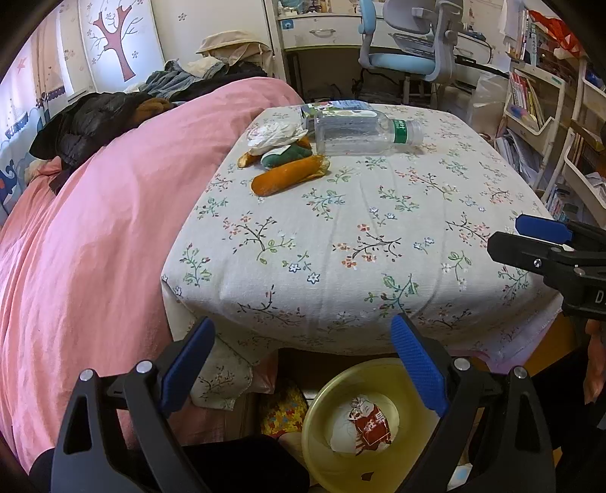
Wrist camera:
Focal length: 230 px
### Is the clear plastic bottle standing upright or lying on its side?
Lying on its side

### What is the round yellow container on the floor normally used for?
Holding rubbish

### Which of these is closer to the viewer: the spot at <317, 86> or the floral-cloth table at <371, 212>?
the floral-cloth table at <371, 212>

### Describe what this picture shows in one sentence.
Gripper jaws with blue pads are in front of a table with a floral cloth holding a clear bottle and other items, with a yellow bin below, a pink-covered bed to the left and a desk and chair behind.

